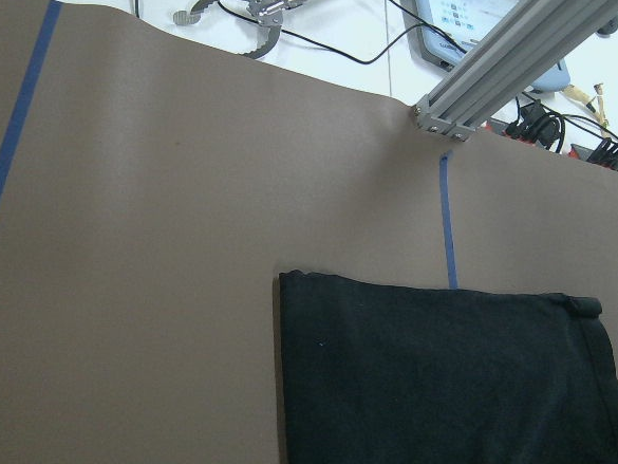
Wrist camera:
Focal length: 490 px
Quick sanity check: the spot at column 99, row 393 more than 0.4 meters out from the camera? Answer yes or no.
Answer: No.
